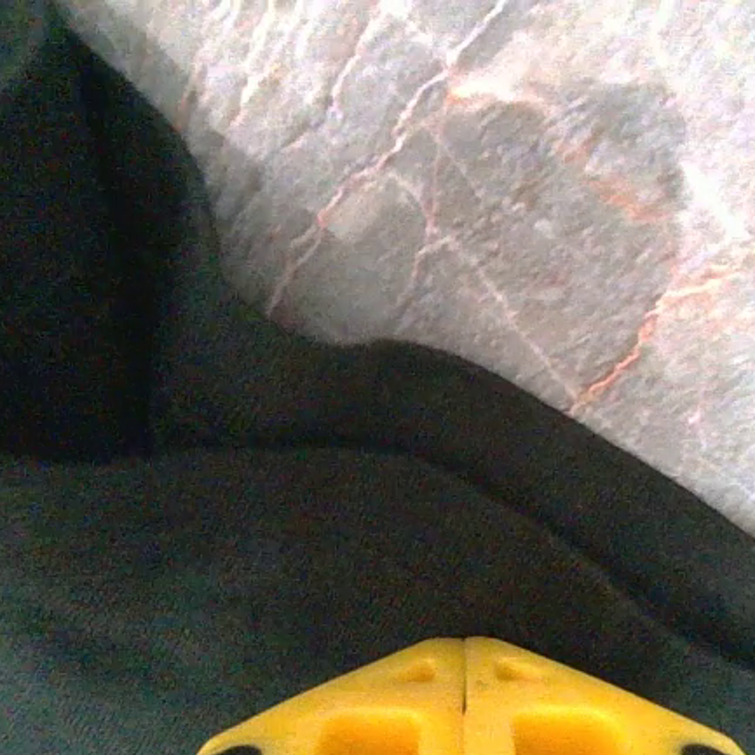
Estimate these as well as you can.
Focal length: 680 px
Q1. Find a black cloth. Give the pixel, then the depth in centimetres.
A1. <164, 558>, 8.6 cm

